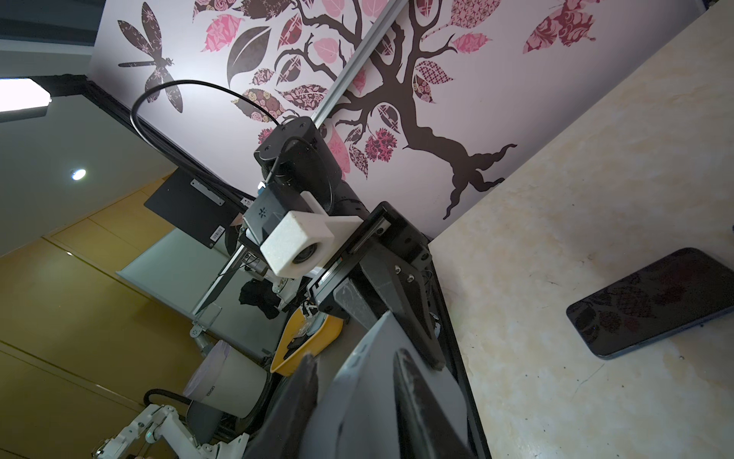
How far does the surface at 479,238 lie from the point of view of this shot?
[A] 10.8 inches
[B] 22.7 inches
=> [B]
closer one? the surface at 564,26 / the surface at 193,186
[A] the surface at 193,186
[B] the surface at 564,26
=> [B]
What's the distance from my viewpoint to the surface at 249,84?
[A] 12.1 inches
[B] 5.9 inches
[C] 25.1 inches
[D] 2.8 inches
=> [C]
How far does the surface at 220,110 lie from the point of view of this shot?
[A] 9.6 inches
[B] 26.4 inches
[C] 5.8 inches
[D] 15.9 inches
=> [B]
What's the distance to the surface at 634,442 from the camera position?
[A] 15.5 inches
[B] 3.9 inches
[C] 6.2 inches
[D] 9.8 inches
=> [D]
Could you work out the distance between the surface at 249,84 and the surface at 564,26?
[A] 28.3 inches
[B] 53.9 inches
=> [A]
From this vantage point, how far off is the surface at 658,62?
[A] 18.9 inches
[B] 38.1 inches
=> [A]
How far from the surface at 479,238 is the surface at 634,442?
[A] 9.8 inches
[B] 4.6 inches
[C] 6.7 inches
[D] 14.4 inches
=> [D]
